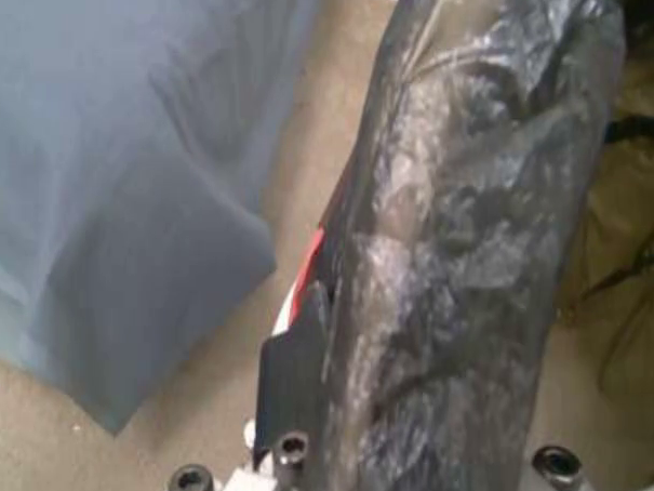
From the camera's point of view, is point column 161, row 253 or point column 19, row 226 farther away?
point column 161, row 253
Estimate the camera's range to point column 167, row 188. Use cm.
32.3 cm
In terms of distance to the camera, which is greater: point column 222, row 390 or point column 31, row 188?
point column 222, row 390
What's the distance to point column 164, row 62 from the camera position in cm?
32.0 cm
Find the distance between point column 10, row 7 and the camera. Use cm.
30.9 cm
